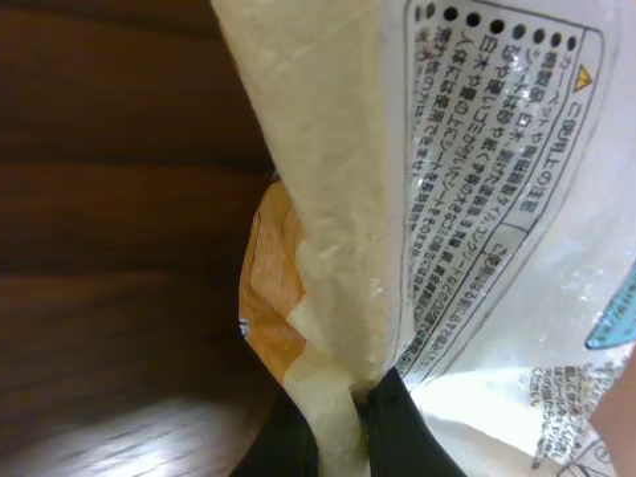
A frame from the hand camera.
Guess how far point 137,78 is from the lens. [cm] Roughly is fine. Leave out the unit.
8
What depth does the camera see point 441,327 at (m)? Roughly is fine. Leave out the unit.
0.11
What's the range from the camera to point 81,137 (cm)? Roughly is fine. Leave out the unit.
8
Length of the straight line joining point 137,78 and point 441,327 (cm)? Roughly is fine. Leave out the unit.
9
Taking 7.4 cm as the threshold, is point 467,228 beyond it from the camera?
yes
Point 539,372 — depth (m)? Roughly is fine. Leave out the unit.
0.13
